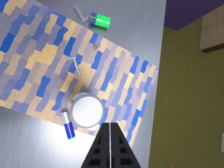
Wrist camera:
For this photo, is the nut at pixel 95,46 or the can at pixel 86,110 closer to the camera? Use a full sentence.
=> In the depth comparison of the nut at pixel 95,46 and the can at pixel 86,110, the closer one is the can.
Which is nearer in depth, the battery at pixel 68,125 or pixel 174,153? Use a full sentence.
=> Looking at the battery at pixel 68,125 and pixel 174,153, what sits nearer the lens is the battery at pixel 68,125.
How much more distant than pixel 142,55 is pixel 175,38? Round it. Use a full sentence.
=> The distance from the camera to pixel 175,38 exceeds that to pixel 142,55 by 45 inches.
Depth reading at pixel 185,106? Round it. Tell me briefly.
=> The depth of pixel 185,106 is 60 inches.
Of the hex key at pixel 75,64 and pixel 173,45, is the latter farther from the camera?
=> Yes
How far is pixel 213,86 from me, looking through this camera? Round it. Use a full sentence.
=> From the viewpoint of this photo, pixel 213,86 is 66 inches away.
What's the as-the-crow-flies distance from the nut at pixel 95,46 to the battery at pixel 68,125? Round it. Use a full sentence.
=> The vector from the nut at pixel 95,46 to the battery at pixel 68,125 has a length of 8 inches.
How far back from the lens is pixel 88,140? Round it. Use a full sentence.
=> From the viewpoint of this photo, pixel 88,140 is 12 inches away.
